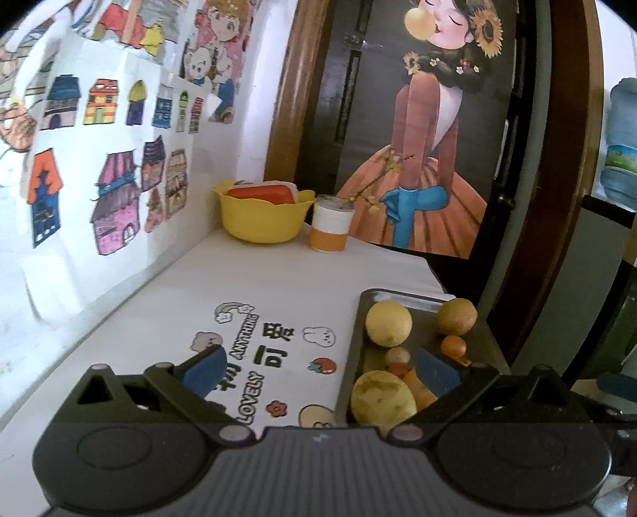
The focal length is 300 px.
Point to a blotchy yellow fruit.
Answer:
(383,398)

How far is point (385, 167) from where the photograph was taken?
90.6cm

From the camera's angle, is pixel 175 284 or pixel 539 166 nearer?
pixel 175 284

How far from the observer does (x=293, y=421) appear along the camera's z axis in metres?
0.230

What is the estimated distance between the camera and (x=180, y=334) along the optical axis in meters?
0.299

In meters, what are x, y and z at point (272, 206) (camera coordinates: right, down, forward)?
(-0.086, -0.121, 0.503)

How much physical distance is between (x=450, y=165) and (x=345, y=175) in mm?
381

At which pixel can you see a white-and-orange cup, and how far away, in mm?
[331, 228], 580 mm

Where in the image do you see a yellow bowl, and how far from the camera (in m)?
(261,217), 0.519 m

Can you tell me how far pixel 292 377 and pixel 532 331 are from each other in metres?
0.892

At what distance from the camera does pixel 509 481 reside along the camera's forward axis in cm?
3.4

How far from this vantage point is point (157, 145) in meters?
0.300

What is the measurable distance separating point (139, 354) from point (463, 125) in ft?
3.599

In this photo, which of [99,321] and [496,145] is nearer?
[99,321]

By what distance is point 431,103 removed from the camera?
2.677 feet

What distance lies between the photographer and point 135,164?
0.878 feet

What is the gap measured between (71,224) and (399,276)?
21.02 inches

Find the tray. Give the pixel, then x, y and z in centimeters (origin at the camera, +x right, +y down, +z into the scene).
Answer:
(354, 346), at (3.8, 8.0, 32.7)

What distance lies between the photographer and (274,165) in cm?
67.3

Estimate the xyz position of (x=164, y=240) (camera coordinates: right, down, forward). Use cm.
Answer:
(-22.9, -5.2, 38.7)

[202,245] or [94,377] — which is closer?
[94,377]
